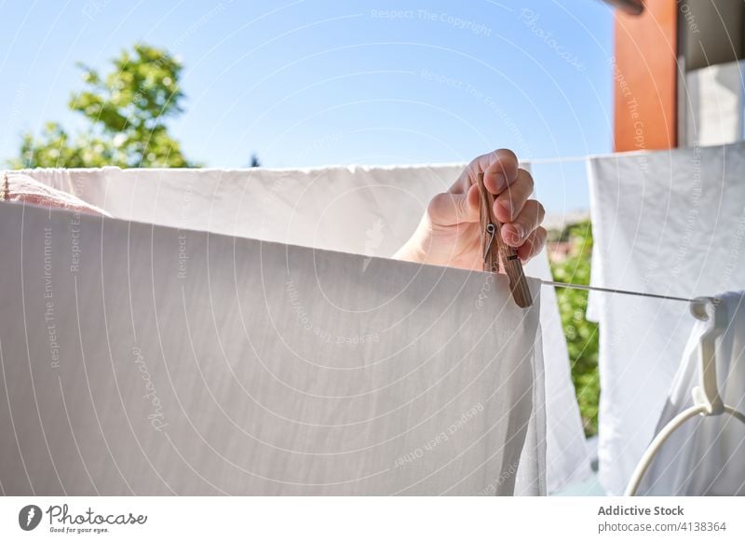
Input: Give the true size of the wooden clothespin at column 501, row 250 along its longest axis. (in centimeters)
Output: 7.8 cm.
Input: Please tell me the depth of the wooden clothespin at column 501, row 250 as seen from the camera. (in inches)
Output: 21.7 in.
